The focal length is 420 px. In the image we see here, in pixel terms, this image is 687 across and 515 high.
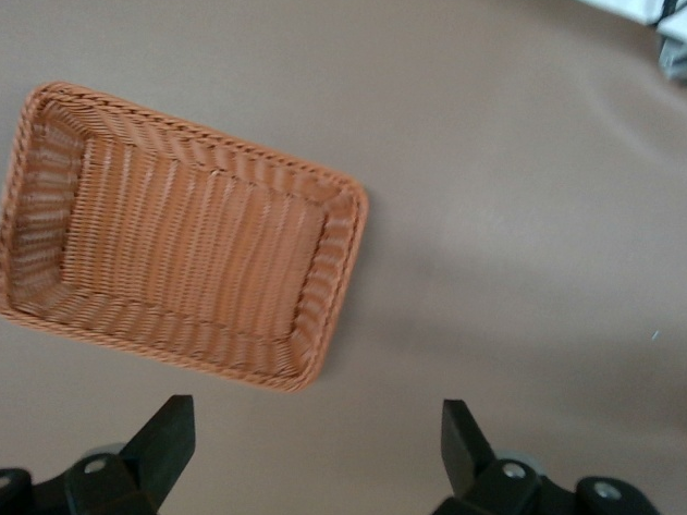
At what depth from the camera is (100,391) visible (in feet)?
1.651

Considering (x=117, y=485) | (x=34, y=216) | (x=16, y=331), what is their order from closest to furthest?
(x=117, y=485)
(x=34, y=216)
(x=16, y=331)

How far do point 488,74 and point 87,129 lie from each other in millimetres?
453

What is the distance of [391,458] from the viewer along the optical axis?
1.836 ft

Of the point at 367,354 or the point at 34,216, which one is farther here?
the point at 367,354

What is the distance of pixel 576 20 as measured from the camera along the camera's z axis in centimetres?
50.4

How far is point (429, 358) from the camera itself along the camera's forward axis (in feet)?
1.791

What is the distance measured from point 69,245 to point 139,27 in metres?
0.250

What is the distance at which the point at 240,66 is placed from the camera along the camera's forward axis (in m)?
0.469

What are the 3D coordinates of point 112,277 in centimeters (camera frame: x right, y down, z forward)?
(-26.4, 2.2, 48.0)

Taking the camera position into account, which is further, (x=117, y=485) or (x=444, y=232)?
(x=444, y=232)

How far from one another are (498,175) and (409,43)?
7.45 inches

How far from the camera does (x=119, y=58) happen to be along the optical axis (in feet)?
1.489

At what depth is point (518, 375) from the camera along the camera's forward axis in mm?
564

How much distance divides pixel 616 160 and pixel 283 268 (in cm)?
44.4

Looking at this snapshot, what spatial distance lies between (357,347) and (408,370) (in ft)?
0.248

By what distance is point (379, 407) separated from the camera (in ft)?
1.797

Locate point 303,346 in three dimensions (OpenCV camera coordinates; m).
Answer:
(-0.046, 0.103, 0.484)

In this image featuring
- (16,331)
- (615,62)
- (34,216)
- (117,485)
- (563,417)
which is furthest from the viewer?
(563,417)

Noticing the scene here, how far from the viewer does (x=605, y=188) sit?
0.539 meters

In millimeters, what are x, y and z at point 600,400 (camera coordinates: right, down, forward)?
(362, 201, 585)

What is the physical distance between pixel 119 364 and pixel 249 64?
0.381 metres

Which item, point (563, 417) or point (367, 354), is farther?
point (563, 417)
